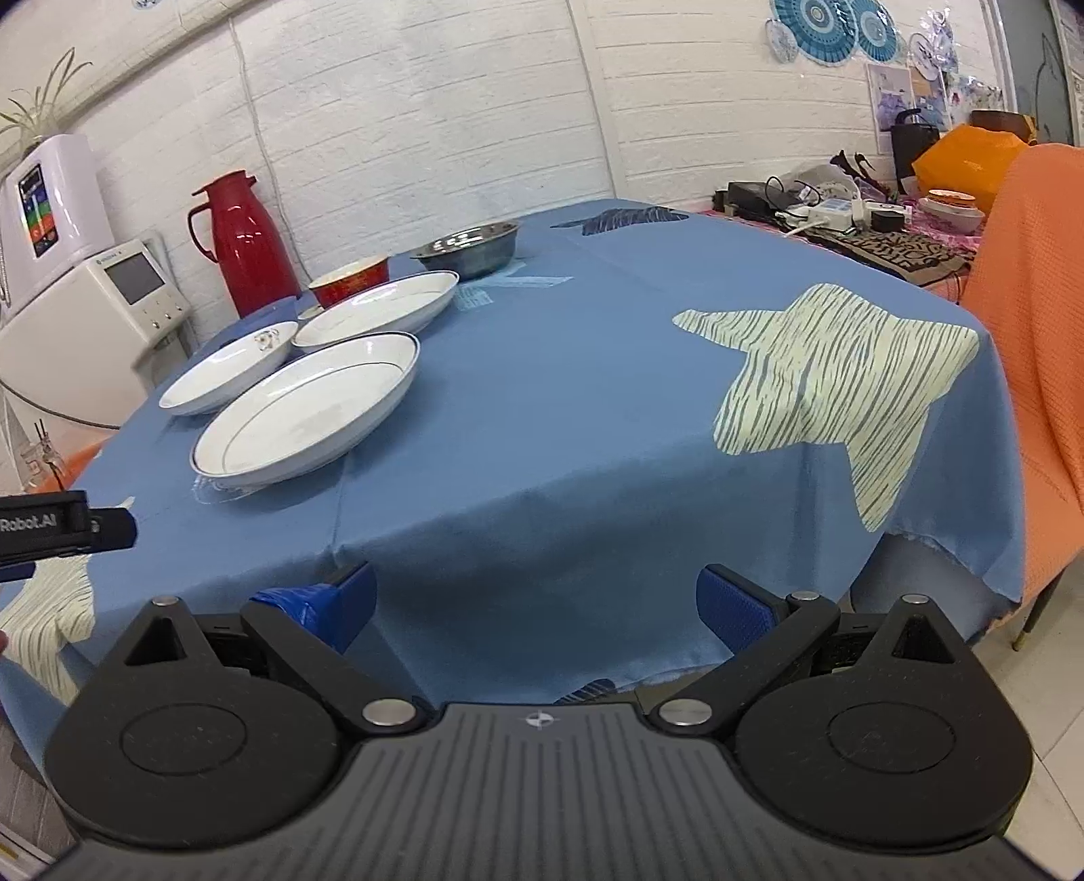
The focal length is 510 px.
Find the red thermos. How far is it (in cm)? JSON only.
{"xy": [241, 241], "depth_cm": 77.0}
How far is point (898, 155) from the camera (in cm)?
100.9
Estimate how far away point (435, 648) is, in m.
0.244
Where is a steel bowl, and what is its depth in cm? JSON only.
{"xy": [468, 248], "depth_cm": 53.7}
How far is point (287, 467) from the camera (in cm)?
25.3
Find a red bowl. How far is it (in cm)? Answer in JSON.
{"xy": [351, 278], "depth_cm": 54.3}
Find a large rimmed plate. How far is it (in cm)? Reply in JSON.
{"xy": [305, 411], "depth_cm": 35.5}
